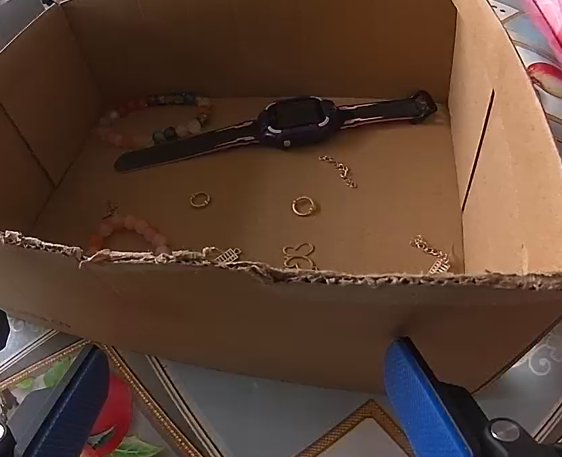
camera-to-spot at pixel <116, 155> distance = 30.4 centimetres
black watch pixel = <283, 129>
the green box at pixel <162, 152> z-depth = Green box not found
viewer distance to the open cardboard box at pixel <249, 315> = 12.1 centimetres
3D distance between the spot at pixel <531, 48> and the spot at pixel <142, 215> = 37.3 centimetres
